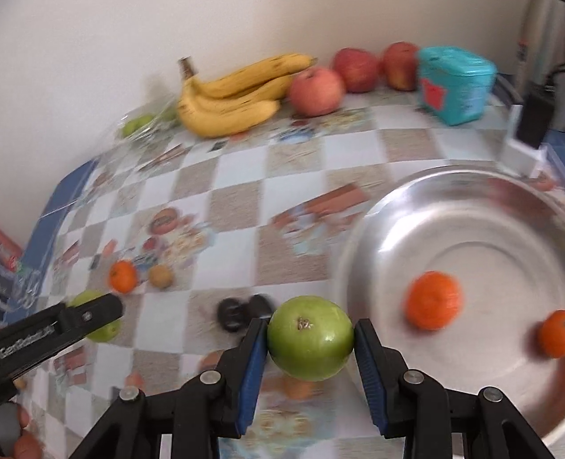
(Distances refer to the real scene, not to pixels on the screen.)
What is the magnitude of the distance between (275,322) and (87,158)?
746 mm

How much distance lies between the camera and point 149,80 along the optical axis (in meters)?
0.44

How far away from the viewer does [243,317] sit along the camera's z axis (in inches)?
7.81

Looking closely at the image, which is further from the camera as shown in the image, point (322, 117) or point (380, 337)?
point (322, 117)

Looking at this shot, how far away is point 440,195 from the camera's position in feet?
0.68

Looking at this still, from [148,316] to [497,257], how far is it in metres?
0.33

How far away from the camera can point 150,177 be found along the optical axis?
383 millimetres

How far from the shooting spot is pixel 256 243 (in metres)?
0.25

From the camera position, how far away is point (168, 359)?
0.21 m

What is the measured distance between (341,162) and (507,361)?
245 mm

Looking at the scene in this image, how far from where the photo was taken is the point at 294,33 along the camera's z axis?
0.37 m

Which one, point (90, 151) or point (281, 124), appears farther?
point (90, 151)

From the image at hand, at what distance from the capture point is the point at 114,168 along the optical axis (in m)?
0.47

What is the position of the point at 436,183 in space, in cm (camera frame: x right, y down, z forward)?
(12.8, -4.2, 20.3)

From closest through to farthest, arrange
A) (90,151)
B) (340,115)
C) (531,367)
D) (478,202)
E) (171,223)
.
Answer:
(531,367) → (478,202) → (171,223) → (340,115) → (90,151)

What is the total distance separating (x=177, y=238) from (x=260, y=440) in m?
0.22

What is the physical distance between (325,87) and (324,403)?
33.5 centimetres

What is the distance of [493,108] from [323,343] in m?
0.41

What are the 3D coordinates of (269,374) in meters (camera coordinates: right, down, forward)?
(-0.011, 0.107, 0.182)

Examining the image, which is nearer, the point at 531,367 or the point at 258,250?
the point at 531,367

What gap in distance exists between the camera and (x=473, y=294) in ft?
0.55

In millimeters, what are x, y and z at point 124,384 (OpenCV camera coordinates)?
(-163, 148, 207)

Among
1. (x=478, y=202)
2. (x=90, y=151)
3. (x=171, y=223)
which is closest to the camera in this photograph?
(x=478, y=202)
